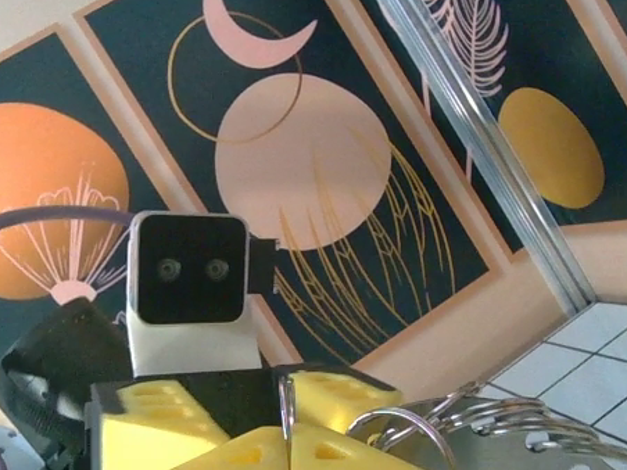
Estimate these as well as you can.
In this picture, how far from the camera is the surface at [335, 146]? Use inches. 31.4 inches
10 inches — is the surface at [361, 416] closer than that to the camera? yes
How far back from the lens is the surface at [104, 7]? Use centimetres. 73.7 centimetres
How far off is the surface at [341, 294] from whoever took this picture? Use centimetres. 78.8 centimetres
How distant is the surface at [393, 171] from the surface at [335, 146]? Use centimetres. 9.3 centimetres
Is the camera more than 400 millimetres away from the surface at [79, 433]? no
